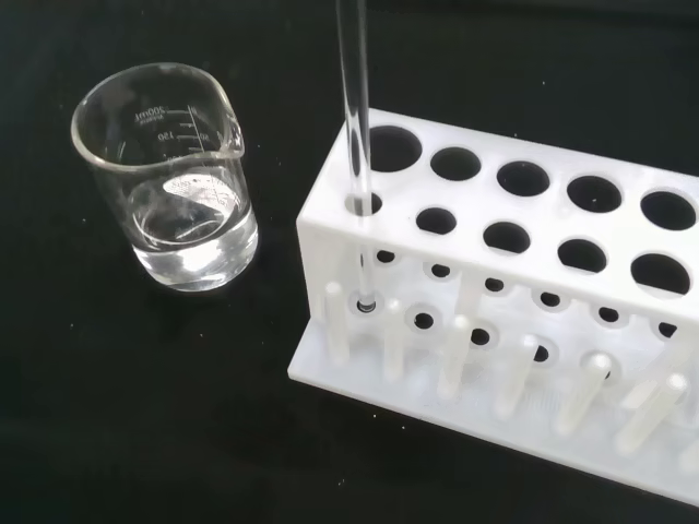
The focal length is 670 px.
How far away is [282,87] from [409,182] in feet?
0.64

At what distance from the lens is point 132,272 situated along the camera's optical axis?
36.1 centimetres

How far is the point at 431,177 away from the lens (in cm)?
27.8

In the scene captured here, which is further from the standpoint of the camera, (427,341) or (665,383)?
(427,341)

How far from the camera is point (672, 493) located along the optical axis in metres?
0.28

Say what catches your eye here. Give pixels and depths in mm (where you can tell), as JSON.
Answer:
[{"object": "white test tube rack", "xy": [513, 318], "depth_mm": 333}, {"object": "glass rod", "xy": [356, 131]}]

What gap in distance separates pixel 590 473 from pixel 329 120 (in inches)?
9.93

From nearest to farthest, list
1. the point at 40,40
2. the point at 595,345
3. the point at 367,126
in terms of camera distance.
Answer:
1. the point at 367,126
2. the point at 595,345
3. the point at 40,40

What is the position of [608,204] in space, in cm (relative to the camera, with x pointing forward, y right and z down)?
(27.3, 10.4, -2.4)

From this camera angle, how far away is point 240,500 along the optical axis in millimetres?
292

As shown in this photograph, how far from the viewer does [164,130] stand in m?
0.34

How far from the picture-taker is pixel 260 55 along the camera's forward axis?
0.46 meters

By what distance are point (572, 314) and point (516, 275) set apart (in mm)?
99

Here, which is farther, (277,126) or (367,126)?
(277,126)

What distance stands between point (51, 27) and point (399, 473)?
1.312 ft

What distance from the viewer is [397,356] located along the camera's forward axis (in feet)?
0.98

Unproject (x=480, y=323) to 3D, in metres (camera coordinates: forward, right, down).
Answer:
(0.333, 0.063, 0.030)

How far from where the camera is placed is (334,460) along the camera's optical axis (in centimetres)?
30.1
